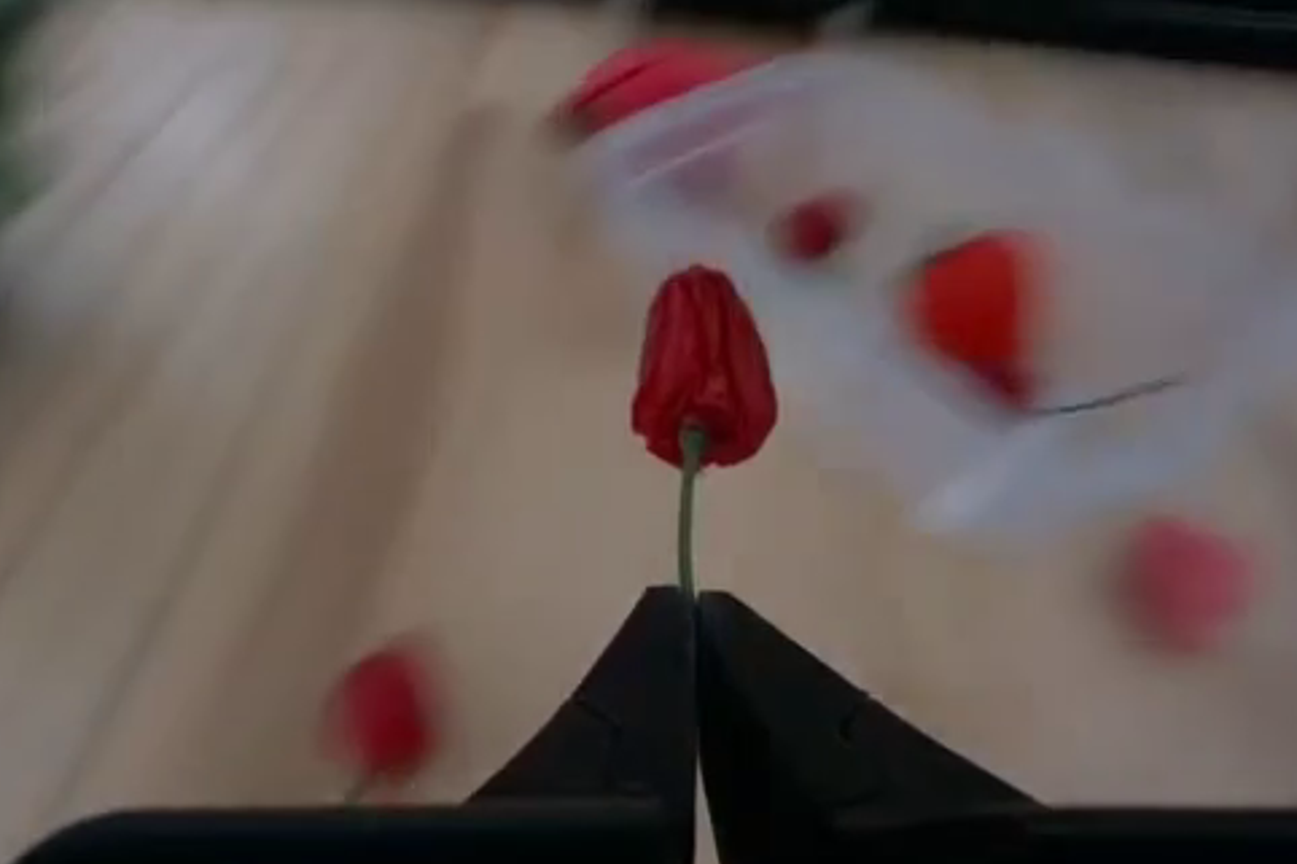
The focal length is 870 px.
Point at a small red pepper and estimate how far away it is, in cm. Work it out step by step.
Position in the image: (703, 364)
Edge pixels: (636, 434), (768, 434)
Apparent size = 768 − 636 = 132 px
Physical size ≈ 1.9 cm
Distance from the camera = focal length × physical size ÷ apparent size = 870 × 1.9 ÷ 132 = 12.5 cm
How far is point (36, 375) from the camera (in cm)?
25.1
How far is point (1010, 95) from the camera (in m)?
0.414
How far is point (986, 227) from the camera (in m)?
0.335
